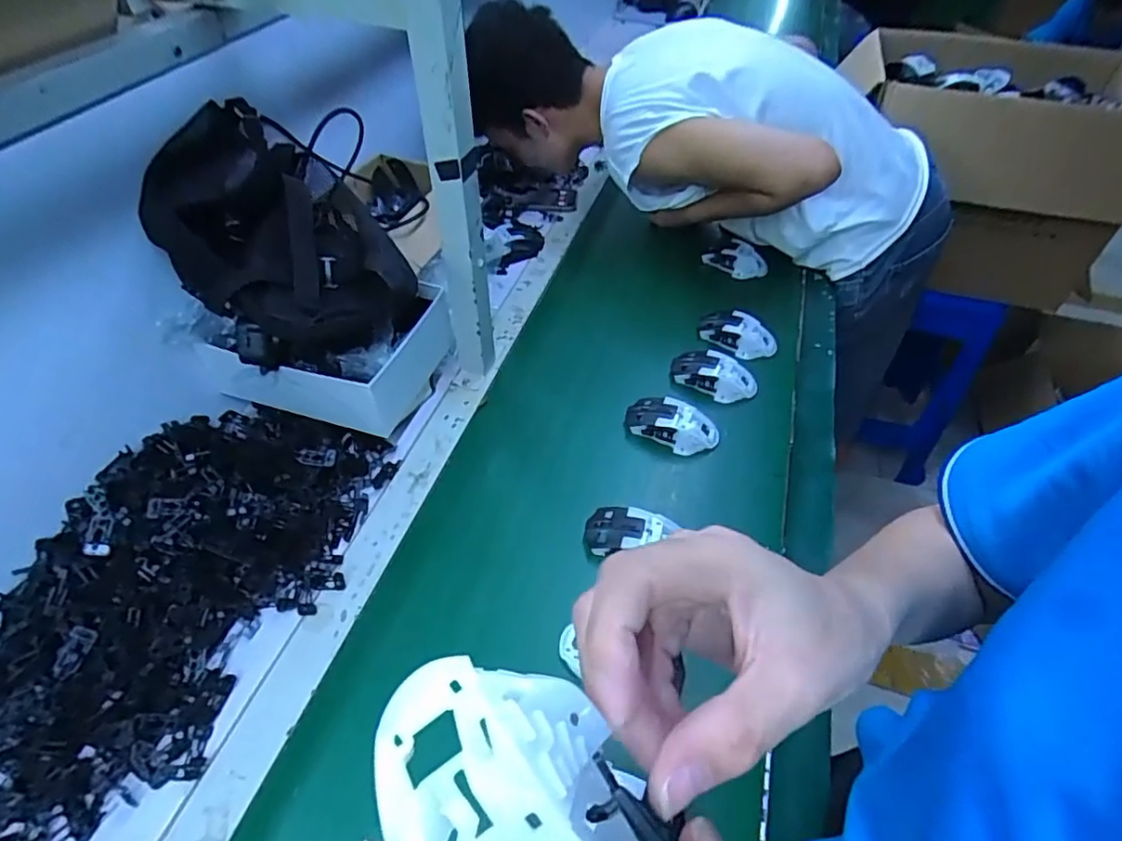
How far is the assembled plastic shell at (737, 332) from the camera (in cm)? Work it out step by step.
Endpoints: (705, 316), (775, 353)
Real span ≈ 11.5 cm
Apparent span = √((775 - 705)² + (353 - 316)²) = 79 px
Focal length ≈ 590 px
Distance = focal length · real span / apparent span = 590 · 11.5 / 79 = 85.9 cm
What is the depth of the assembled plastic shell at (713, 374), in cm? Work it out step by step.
Endpoints: (674, 358), (756, 394)
Real span ≈ 12.1 cm
Apparent span = √((756 - 674)² + (394 - 358)²) = 90 px
Distance = focal length · real span / apparent span = 590 · 12.1 / 90 = 79.3 cm
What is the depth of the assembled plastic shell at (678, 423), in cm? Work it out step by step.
Endpoints: (629, 405), (717, 446)
Real span ≈ 12.1 cm
Apparent span = √((717 - 629)² + (446 - 405)²) = 97 px
Distance = focal length · real span / apparent span = 590 · 12.1 / 97 = 73.6 cm
